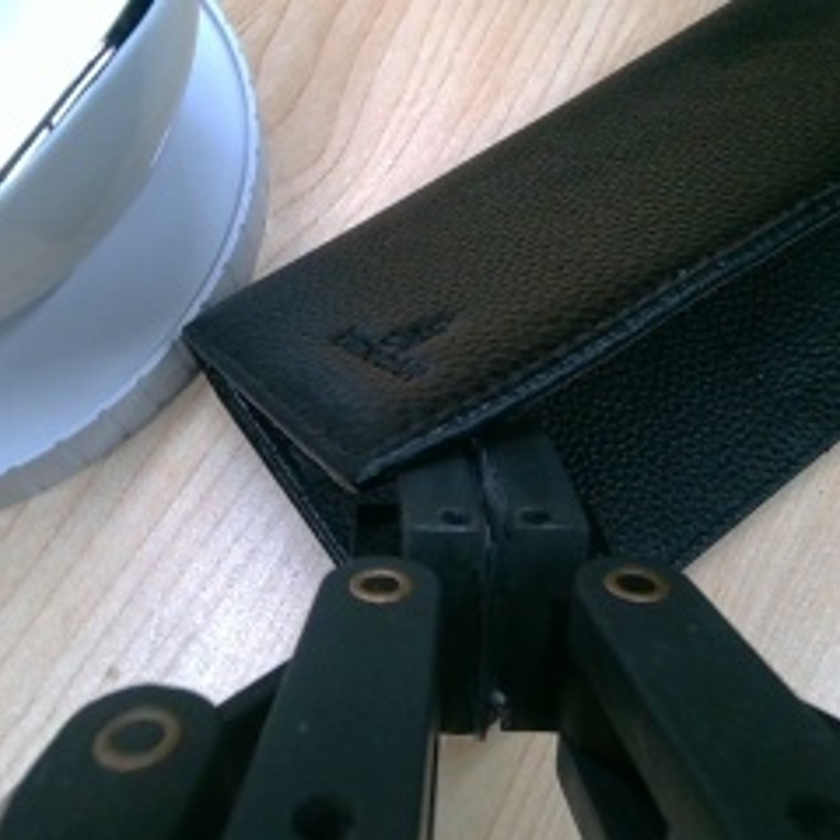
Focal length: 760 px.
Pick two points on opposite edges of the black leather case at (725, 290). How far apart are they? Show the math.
Real size ≈ 9.0 cm
Endpoints: (603, 83), (820, 451)
Size in the image = sqrt((820 - 603)^2 + (451 - 83)^2) = 427 px
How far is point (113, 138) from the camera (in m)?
0.12
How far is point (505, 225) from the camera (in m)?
0.13
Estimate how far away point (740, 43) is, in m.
0.16
